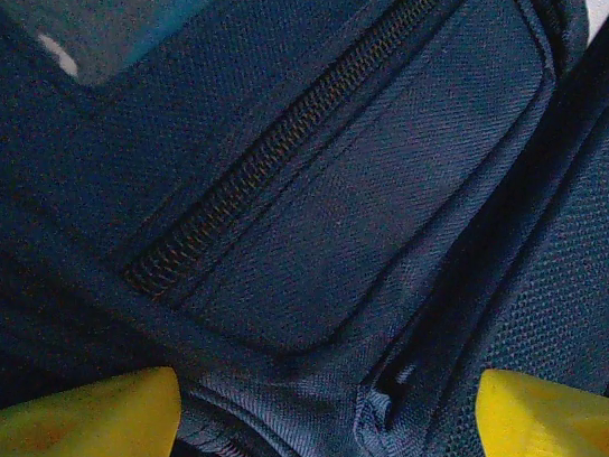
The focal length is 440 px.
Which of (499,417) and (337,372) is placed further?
(337,372)

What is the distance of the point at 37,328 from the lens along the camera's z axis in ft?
0.266

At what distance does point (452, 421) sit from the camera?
104 millimetres

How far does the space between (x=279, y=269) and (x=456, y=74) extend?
0.248ft

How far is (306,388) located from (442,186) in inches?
2.62

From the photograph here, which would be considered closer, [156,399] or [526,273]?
[156,399]

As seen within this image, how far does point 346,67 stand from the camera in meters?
0.107

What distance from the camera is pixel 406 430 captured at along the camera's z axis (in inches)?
4.23

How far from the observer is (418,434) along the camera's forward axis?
4.16 inches

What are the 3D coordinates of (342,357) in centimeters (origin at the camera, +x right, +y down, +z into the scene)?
(0.9, 3.3, 10.9)

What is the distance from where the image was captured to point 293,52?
100 millimetres

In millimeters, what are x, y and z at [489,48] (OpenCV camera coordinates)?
(55, -54, 128)

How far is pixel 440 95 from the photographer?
120 mm

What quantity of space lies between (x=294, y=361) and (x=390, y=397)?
1.14 inches

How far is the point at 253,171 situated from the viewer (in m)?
0.096

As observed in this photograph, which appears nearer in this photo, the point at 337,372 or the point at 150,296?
the point at 150,296

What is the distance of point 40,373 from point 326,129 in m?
0.078

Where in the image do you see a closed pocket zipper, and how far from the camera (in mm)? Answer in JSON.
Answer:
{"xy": [275, 154], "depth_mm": 98}
